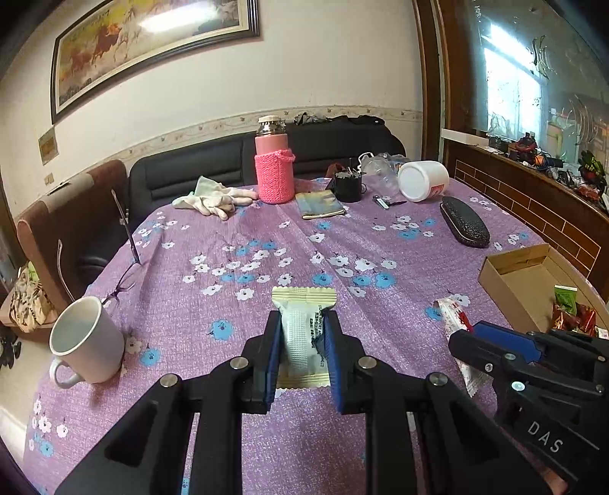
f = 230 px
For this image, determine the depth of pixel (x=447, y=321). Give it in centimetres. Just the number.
12.7
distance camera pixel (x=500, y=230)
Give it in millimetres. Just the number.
335
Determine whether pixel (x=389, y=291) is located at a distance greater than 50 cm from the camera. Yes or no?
No.
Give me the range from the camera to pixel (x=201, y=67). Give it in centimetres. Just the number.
107.6
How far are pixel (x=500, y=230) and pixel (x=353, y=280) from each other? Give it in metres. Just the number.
0.344
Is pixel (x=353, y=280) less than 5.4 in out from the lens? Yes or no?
No.
